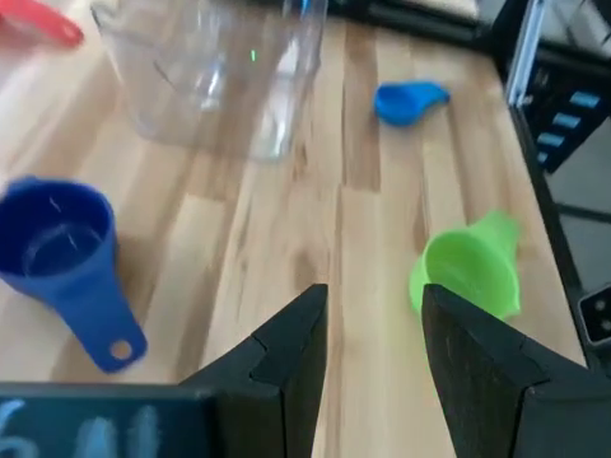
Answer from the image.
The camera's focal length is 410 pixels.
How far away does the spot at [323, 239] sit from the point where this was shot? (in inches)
14.3 in
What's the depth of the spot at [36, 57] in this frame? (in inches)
16.7 in
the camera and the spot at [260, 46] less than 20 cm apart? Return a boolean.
false
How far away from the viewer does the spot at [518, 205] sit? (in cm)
42.9 cm
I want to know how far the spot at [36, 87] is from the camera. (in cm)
40.3 cm
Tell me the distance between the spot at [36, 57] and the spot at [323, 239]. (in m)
0.334 m
